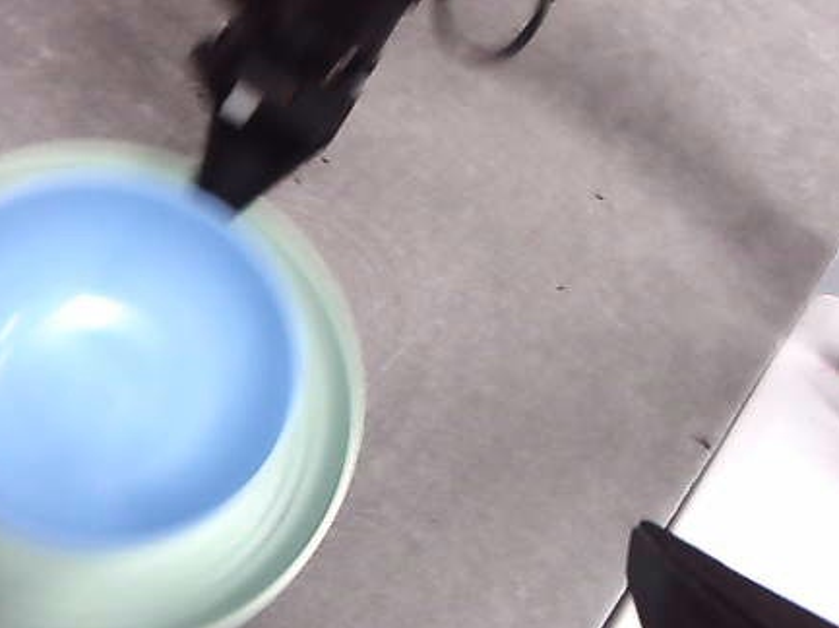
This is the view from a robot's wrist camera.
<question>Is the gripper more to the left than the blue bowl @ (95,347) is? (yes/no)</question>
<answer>no</answer>
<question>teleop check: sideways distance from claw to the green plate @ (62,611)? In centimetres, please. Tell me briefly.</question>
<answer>Around 7.8 cm to the left.</answer>
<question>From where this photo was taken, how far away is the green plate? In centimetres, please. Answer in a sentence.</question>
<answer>I'd say 27.8 cm.</answer>
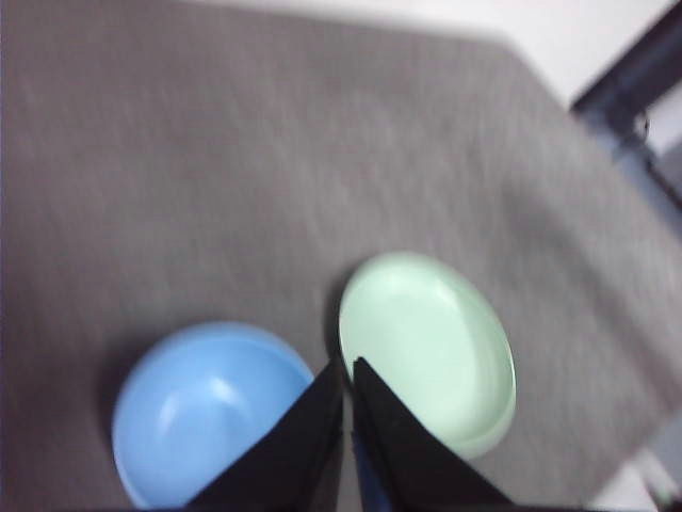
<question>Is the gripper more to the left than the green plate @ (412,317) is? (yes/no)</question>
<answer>yes</answer>
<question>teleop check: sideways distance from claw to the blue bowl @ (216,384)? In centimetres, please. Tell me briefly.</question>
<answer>Around 10.2 cm to the left.</answer>
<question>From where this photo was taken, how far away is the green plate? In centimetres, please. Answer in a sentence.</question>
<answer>I'd say 50.7 cm.</answer>
